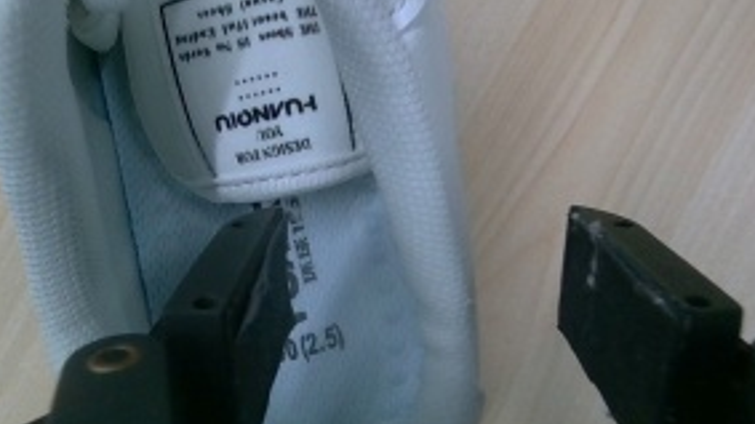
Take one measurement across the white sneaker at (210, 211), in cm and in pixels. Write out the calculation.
Physical size ≈ 7.5 cm
Edge pixels: (18, 224), (460, 195)
Size in pixels = sqrt((460 - 18)^2 + (224 - 195)^2) = 443 px
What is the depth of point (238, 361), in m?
0.074
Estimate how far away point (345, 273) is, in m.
0.140
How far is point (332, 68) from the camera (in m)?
0.120
